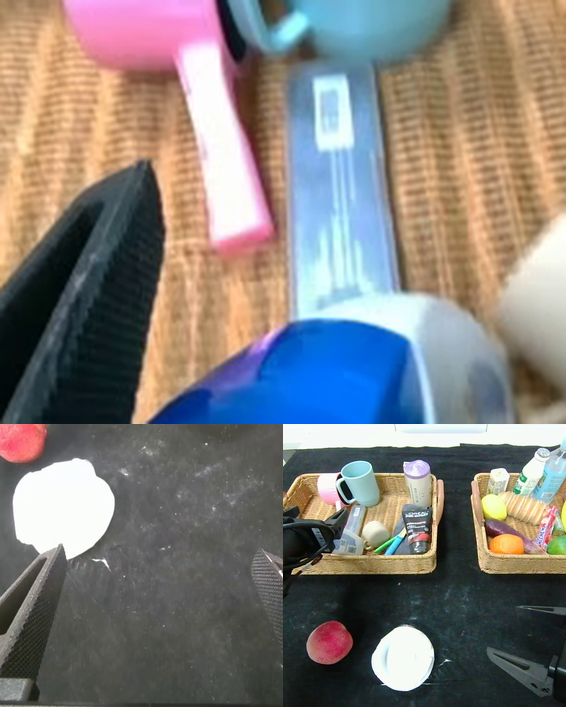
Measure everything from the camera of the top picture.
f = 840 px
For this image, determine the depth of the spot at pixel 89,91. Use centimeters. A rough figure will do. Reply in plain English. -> In this image, the depth of the spot at pixel 89,91 is roughly 35 cm.
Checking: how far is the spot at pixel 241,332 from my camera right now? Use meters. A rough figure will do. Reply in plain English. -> Measured from the camera, the spot at pixel 241,332 is 0.28 m away.
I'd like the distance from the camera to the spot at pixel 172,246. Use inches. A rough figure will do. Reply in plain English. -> The spot at pixel 172,246 is at a depth of 12 in.
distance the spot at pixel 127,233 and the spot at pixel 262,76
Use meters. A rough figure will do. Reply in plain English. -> The distance of the spot at pixel 127,233 from the spot at pixel 262,76 is about 0.24 m.
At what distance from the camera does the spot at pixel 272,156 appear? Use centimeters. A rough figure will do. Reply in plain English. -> The range from the camera to the spot at pixel 272,156 is 32 cm.
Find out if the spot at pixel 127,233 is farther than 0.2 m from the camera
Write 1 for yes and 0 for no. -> 0
